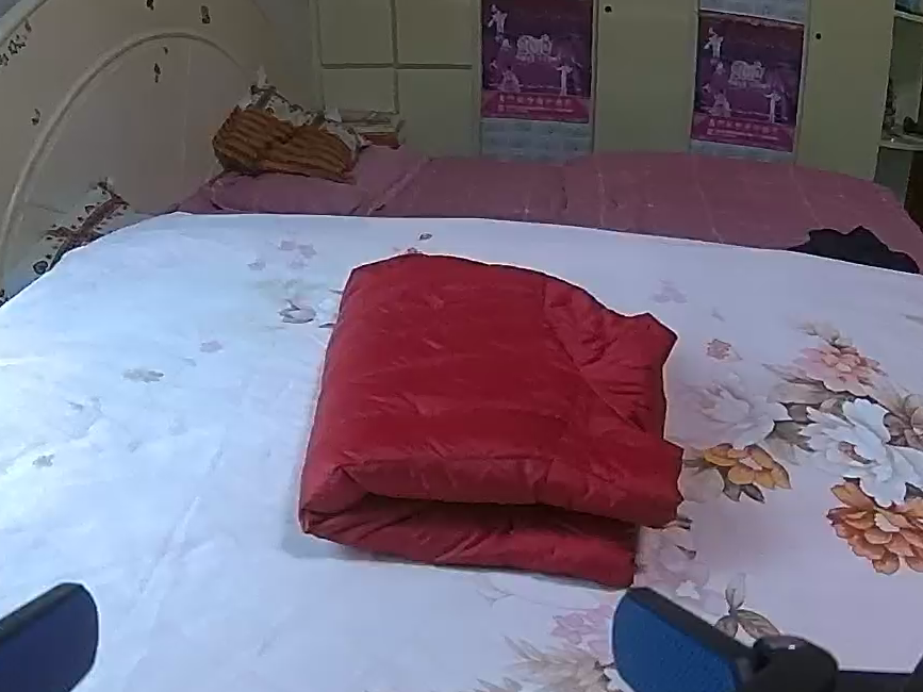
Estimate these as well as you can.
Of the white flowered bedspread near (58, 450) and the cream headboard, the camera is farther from the cream headboard.
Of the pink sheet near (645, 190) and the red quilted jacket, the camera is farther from the pink sheet.
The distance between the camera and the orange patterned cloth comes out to 1.98 metres.
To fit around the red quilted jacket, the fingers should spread 0.24 metres.
